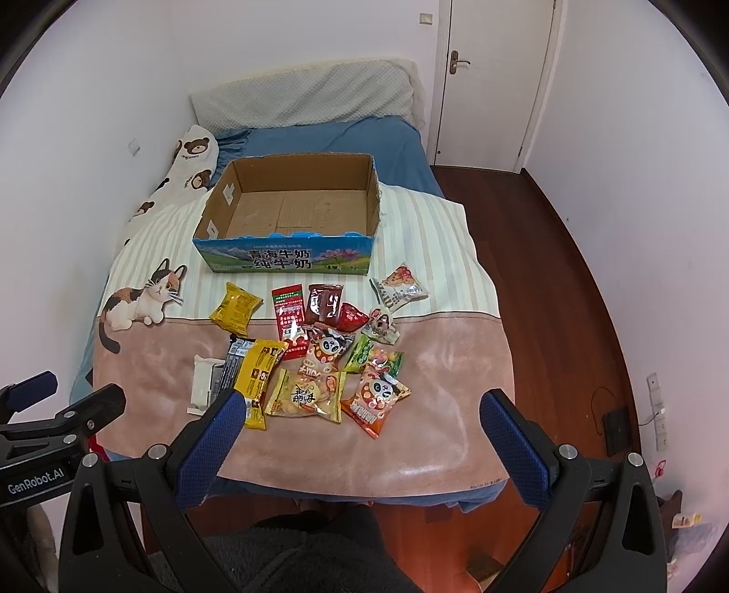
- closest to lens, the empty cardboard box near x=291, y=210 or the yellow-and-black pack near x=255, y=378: The yellow-and-black pack
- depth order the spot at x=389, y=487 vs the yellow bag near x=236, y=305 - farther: The yellow bag near x=236, y=305
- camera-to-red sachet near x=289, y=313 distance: 53.4cm
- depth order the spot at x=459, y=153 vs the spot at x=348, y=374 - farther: The spot at x=459, y=153
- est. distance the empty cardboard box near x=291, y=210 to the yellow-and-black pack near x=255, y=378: 40.8cm
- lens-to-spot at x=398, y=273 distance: 56.5cm
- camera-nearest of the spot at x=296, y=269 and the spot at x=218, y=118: The spot at x=296, y=269
